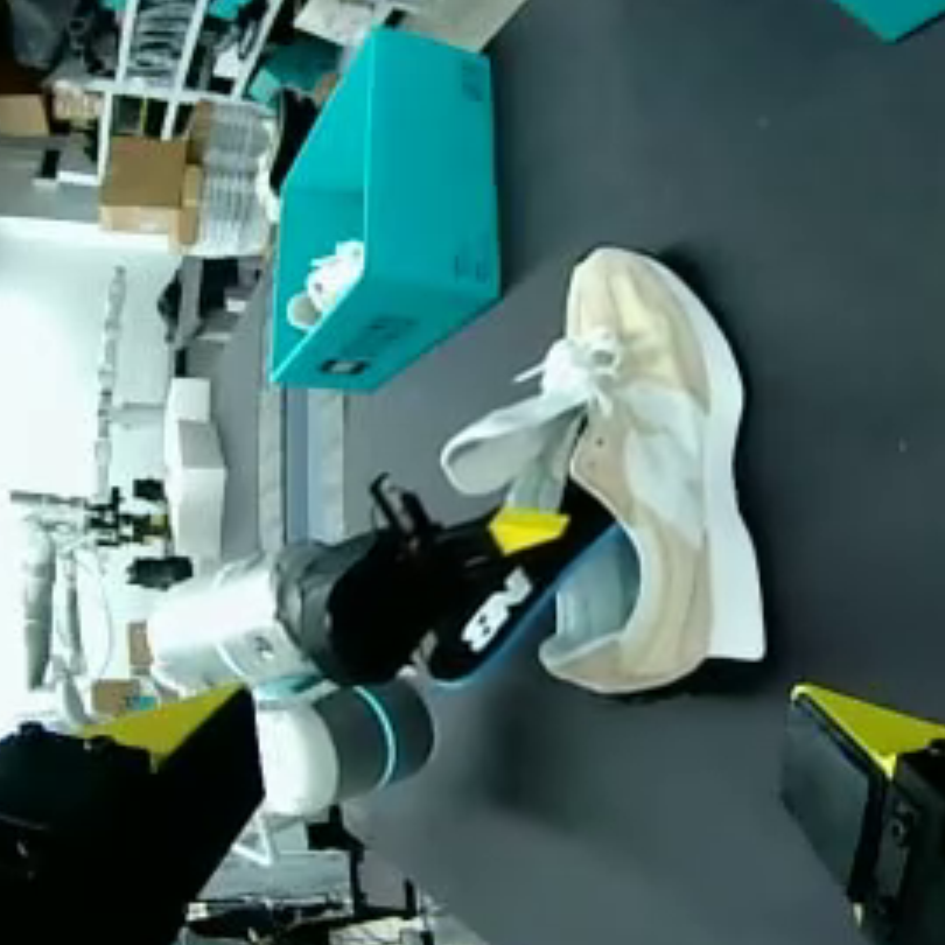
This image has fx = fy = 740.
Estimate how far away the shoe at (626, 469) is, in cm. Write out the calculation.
Physical size ~ 16.1 cm
Edge pixels: (458, 486), (733, 459)
Size in pixels = sqrt((733 - 458)**2 + (486 - 459)**2) = 276 px
Depth = focal length * physical size / size in pixels = 740 * 16.1 / 276 = 43.2 cm
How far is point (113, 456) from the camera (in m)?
3.944
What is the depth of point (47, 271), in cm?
418.6
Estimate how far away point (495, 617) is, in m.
0.432
